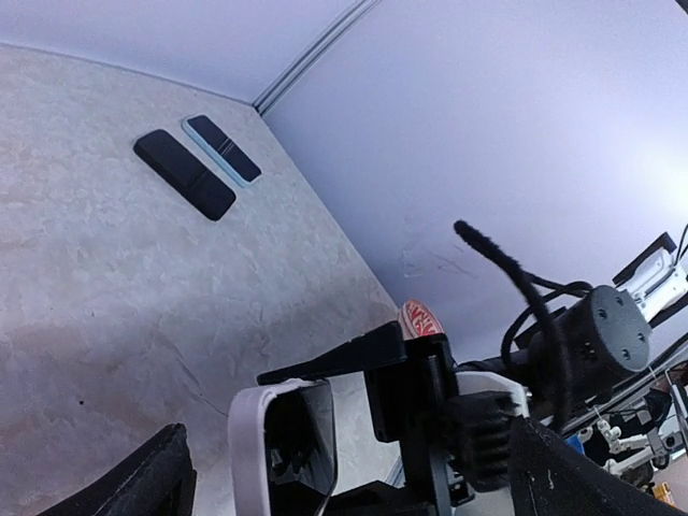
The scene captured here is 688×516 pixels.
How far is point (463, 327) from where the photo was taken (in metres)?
0.762

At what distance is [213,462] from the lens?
26.3 centimetres

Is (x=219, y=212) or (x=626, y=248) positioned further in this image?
(x=626, y=248)

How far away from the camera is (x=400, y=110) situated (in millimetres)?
758

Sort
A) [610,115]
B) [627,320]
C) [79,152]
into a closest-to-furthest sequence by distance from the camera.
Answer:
1. [627,320]
2. [79,152]
3. [610,115]

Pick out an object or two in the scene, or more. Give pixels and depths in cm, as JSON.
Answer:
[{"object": "phone case", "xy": [249, 430], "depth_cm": 10.5}]

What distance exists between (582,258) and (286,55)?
76.7cm

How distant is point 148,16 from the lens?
18.42 inches

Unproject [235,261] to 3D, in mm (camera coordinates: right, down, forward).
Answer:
(-132, 4, 448)

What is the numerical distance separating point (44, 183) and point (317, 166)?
63.2 cm

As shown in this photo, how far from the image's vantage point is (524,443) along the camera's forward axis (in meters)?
0.085

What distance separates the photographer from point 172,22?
50.9 centimetres

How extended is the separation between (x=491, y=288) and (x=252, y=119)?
2.003ft

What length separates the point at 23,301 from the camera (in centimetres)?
21.2

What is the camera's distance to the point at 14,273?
0.216m

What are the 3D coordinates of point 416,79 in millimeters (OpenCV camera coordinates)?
(151, -380, 734)

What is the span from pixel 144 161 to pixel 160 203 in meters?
0.069

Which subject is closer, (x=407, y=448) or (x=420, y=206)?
(x=407, y=448)
